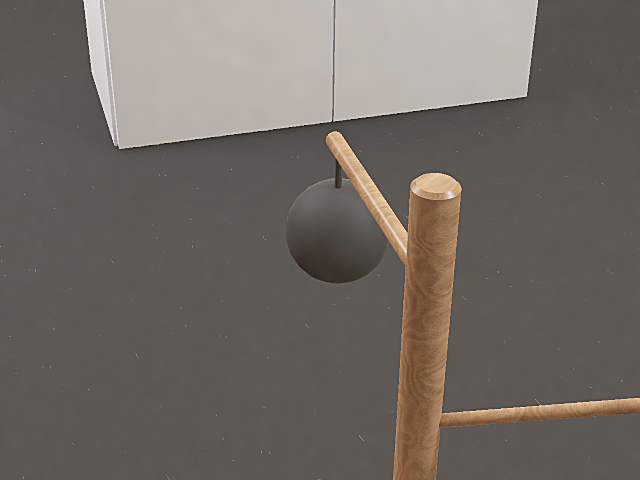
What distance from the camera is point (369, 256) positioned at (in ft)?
1.837

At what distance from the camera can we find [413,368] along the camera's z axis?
1.551ft

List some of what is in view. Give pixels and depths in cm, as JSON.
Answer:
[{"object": "ball", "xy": [334, 233], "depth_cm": 55.1}]

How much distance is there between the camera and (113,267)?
1042 millimetres

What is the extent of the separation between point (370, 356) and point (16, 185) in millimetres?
468

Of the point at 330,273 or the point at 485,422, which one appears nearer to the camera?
the point at 485,422

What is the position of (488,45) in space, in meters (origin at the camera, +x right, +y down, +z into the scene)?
(0.202, -0.233, 1.310)

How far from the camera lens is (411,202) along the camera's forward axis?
0.435 metres

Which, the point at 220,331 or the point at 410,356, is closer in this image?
the point at 410,356

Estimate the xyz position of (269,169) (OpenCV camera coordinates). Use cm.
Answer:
(-5.6, -7.8, 120.7)

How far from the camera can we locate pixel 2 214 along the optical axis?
3.682 feet

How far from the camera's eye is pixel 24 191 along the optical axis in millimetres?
1162

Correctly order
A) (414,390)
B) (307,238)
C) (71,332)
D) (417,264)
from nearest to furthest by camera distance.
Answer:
(417,264)
(414,390)
(307,238)
(71,332)

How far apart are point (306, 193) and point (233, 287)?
0.459m

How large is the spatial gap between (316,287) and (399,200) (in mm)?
183

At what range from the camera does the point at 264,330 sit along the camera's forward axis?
960 millimetres

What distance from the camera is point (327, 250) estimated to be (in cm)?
55.3
